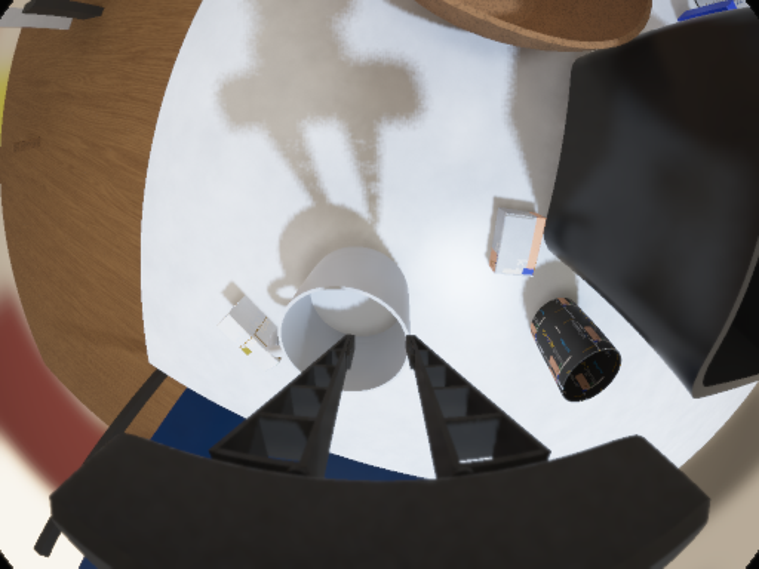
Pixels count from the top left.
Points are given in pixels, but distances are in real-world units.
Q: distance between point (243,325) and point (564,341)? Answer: 0.29 meters
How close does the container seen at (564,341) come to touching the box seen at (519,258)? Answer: 0.05 meters
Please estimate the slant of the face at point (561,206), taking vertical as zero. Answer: 0 deg
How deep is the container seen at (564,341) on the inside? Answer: 0.08 meters
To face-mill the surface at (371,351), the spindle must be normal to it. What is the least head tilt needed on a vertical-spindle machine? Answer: 89 deg
